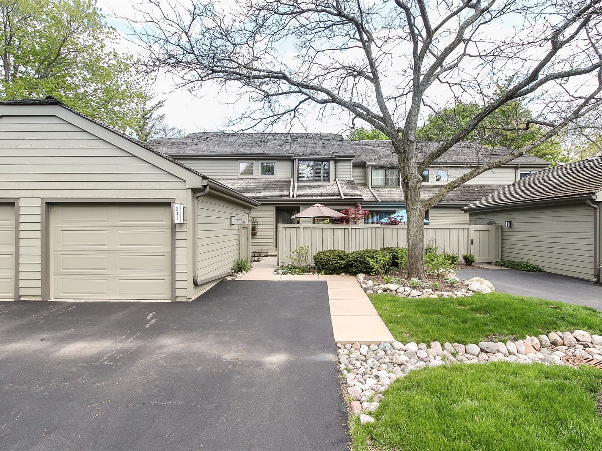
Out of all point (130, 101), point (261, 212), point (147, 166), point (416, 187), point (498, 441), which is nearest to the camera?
point (498, 441)

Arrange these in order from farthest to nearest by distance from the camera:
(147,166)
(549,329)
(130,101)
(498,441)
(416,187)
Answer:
(130,101)
(416,187)
(147,166)
(549,329)
(498,441)

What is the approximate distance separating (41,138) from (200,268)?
424cm

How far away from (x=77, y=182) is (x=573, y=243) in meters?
13.5

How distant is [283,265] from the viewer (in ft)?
32.1

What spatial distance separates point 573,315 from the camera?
15.3 ft

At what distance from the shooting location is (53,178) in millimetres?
6018

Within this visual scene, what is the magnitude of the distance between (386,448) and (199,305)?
15.2ft

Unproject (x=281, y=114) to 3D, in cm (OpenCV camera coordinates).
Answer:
(-59, -330, 843)

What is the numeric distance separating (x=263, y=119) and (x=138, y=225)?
4470 mm

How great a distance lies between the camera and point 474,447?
6.64 ft

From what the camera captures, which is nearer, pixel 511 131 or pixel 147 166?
pixel 147 166

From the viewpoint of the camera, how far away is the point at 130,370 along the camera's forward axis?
10.9 ft

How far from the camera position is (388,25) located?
25.9 feet

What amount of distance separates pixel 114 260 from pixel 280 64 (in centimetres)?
657

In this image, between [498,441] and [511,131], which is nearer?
[498,441]

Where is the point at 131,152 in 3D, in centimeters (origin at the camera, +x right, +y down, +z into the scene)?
(-357, -154, 600)

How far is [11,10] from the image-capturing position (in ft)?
50.8

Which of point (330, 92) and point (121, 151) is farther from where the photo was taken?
point (330, 92)

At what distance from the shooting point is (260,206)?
14060 millimetres

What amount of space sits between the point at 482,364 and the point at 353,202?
10979mm

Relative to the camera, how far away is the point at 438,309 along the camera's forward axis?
5205 mm

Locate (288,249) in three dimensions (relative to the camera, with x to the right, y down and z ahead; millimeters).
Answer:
(-420, 834, 9841)
